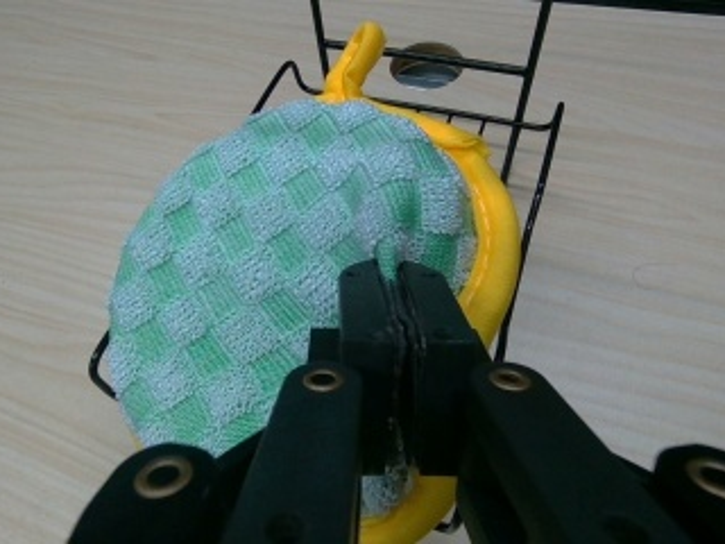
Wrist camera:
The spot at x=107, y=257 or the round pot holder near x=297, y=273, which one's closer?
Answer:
The round pot holder near x=297, y=273.
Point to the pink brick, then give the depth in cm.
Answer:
No pink brick in this image.
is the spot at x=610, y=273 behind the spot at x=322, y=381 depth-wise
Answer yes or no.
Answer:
Yes.
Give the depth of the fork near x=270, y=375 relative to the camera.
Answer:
Not visible.
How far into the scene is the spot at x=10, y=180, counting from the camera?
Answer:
~32.6 centimetres.
